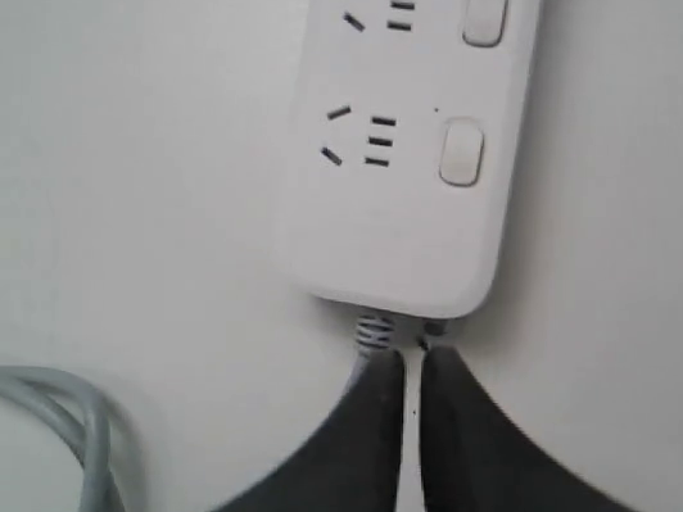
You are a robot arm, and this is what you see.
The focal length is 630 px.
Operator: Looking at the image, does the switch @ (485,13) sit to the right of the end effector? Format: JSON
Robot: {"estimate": true}
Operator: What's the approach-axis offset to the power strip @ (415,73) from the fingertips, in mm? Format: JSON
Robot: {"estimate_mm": 95}
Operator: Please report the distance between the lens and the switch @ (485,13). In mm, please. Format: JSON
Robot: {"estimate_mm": 188}
